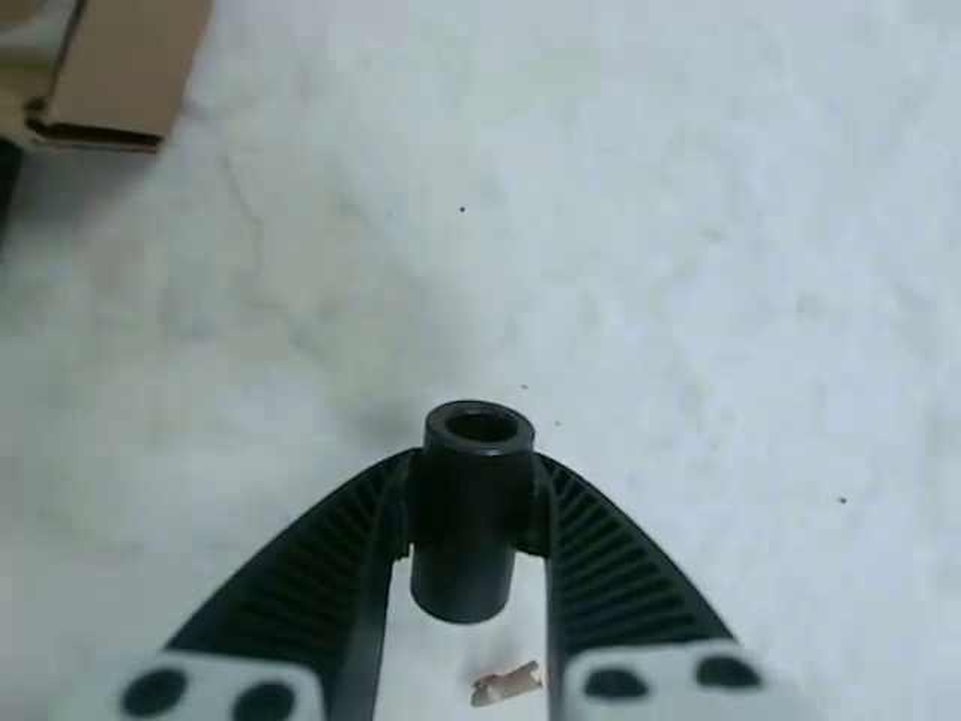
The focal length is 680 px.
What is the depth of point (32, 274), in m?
0.136
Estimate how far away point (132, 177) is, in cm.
13.0
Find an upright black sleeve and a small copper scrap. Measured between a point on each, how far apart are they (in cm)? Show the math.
Upright black sleeve: at (473, 505), depth ≈ 11.2 cm
Small copper scrap: at (502, 687), depth ≈ 16.0 cm
Gap across the image ≈ 5.3 cm
Depth gap = 16.0 - 11.2 = 4.8 cm
Total distance = √(gap across the image² + depth gap²) = √(5.3² + 4.8²) = 7.2 cm
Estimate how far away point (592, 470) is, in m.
0.144
